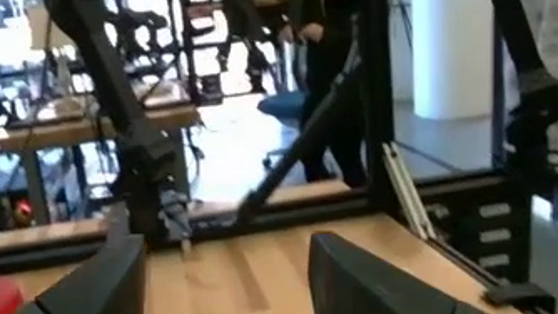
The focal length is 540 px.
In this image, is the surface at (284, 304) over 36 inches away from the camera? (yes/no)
no
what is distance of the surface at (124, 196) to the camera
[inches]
31.1 inches
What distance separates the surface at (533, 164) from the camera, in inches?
36.8 inches
